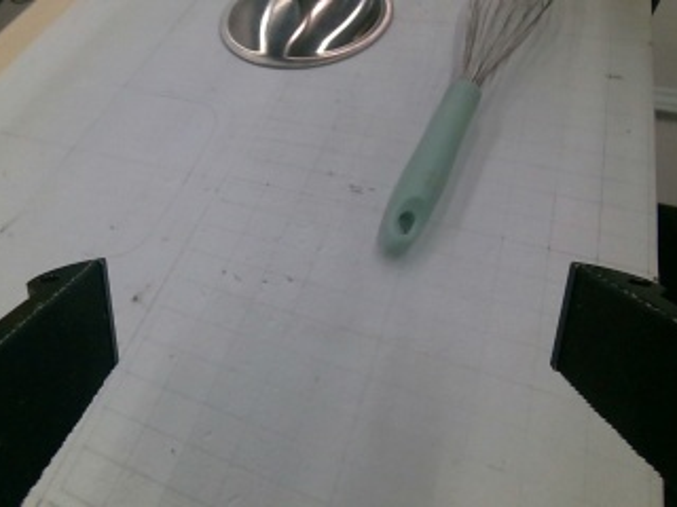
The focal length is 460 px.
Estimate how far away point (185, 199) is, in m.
0.300
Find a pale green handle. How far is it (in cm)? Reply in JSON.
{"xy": [417, 191], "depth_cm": 25.3}
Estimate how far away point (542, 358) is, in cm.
21.9
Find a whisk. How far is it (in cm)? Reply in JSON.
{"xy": [487, 51], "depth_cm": 34.4}
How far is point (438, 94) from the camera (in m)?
0.325
